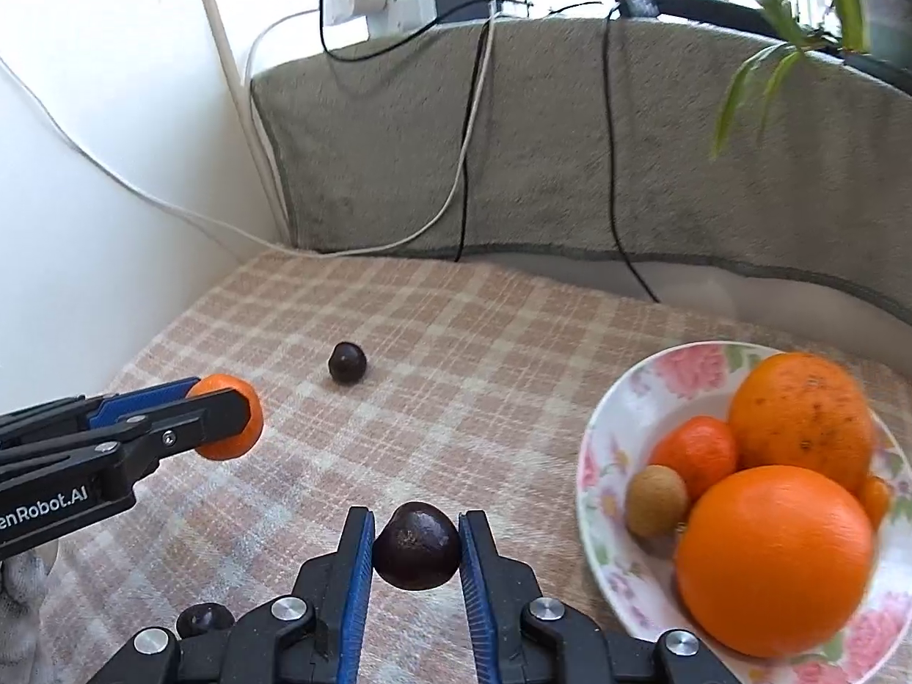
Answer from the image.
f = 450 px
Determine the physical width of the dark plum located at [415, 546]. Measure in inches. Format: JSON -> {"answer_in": 0.9}
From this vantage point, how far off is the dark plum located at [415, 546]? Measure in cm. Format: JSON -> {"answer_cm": 11.1}
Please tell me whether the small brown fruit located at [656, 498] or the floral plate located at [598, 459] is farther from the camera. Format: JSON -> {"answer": "floral plate"}
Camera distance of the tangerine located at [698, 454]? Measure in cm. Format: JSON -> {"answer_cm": 14.6}
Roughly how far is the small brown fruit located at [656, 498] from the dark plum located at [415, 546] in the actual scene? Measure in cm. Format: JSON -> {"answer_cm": 8.9}
